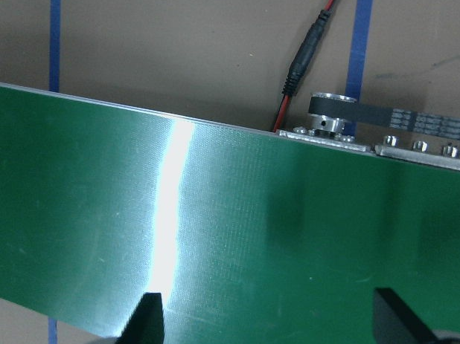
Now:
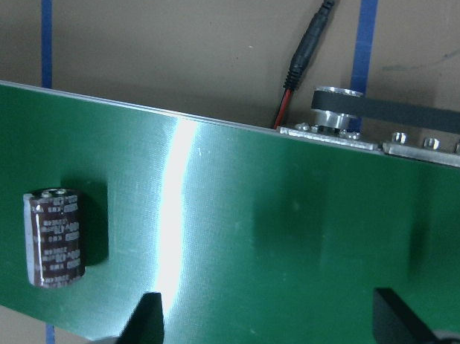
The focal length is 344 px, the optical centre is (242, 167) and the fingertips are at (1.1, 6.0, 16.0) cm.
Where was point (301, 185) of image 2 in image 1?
[299, 184]
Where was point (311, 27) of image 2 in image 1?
[308, 37]
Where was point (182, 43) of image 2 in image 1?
[185, 50]
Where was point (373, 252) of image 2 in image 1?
[369, 249]
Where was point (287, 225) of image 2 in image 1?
[286, 223]
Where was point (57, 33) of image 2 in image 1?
[65, 40]
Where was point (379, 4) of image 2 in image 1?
[372, 16]
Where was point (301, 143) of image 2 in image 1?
[299, 144]
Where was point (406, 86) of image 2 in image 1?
[398, 93]
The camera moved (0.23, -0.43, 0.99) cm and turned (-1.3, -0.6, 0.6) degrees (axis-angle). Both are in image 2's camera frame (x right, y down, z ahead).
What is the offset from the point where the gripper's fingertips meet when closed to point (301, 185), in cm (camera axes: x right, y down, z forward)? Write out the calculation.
Same point in image 1: (299, 184)
Lens distortion: small
Corrected for the turn = (299, 184) rotated by (1.3, 0.6, -0.6) degrees = (303, 176)
Parallax in y = 176 - 185 = -9 px, too small to triangulate
Depth ≈ 17.2 cm
Right of the camera = (x - centre x) * depth / focal length = (301 - 242) * 17.2 / 344 = 2.9 cm
Down from the camera = (y - centre y) * depth / focal length = (185 - 167) * 17.2 / 344 = 0.9 cm
From the fingertips = (right, down, depth) - fingertips = (2.9, 0.9, 17.2) - (1.1, 6.0, 16.0) = (1.8, -5.1, 1.2) cm
Is that point where the fingertips would close? no
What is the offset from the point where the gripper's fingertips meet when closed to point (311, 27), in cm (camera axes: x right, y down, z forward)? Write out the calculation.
Same point in image 1: (308, 37)
Lens distortion: small
Corrected for the turn = (308, 37) rotated by (1.3, 0.6, -0.6) degrees = (311, 27)
Parallax in x = 311 - 311 = 0 px, too small to triangulate
Depth ≈ 21.6 cm
Right of the camera = (x - centre x) * depth / focal length = (311 - 242) * 21.6 / 344 = 4.3 cm
Down from the camera = (y - centre y) * depth / focal length = (27 - 167) * 21.6 / 344 = -8.8 cm
From the fingertips = (right, down, depth) - fingertips = (4.3, -8.8, 21.6) - (1.1, 6.0, 16.0) = (3.2, -14.8, 5.6) cm
Is that point where the fingertips would close? no
